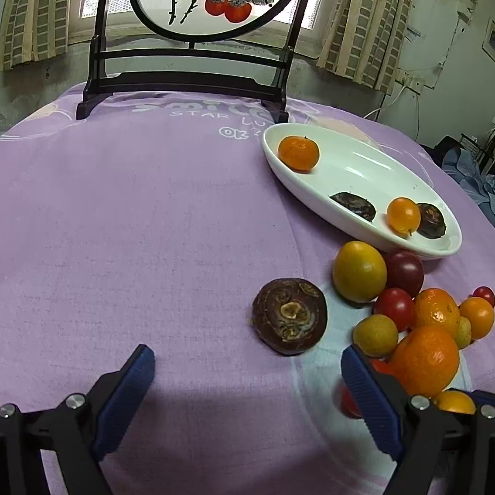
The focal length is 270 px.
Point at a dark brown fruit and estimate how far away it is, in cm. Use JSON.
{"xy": [289, 309], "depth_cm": 13.7}
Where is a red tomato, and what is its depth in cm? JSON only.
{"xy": [393, 303], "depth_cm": 15.2}
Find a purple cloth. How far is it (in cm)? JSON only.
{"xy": [143, 220], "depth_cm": 18.1}
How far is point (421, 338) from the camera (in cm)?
12.3
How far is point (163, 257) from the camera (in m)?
0.164
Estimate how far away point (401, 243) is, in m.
0.176
